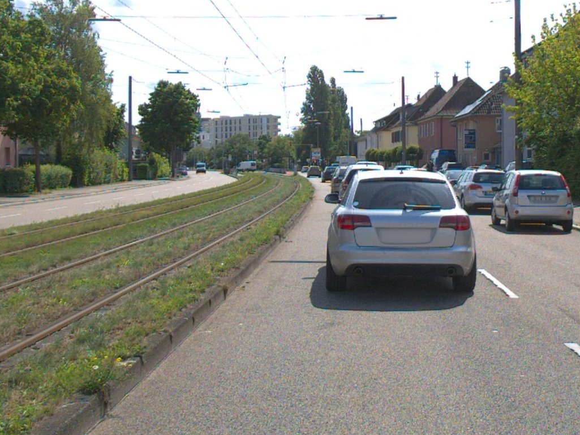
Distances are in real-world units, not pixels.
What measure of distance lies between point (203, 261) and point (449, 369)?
689 centimetres

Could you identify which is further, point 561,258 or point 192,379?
point 561,258

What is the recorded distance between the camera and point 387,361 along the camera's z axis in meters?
7.31

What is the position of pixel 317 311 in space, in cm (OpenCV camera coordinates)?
(30, 96, 988)

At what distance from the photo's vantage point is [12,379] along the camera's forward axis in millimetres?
6144

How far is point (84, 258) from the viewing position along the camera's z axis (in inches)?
576

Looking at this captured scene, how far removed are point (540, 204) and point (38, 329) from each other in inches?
630

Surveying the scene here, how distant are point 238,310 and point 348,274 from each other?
129cm

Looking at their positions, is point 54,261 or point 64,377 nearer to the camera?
point 64,377

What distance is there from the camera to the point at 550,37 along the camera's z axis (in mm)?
42933

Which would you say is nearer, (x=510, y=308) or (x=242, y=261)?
(x=510, y=308)

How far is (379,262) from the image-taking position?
10.1 meters

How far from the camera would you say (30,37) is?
155 ft

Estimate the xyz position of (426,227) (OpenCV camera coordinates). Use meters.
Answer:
(1.52, 0.11, 10.10)

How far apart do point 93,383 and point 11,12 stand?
4587cm

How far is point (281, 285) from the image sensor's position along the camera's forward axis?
1202 cm

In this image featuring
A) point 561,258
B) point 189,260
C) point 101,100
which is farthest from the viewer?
point 101,100

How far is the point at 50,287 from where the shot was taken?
432 inches

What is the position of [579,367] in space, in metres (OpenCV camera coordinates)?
(2.28, 1.13, 7.09)

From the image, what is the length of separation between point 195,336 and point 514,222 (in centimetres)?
1513

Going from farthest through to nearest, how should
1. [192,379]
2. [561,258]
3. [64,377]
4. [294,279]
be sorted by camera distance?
[561,258], [294,279], [192,379], [64,377]

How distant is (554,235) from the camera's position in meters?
20.7

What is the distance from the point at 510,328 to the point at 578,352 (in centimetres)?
113
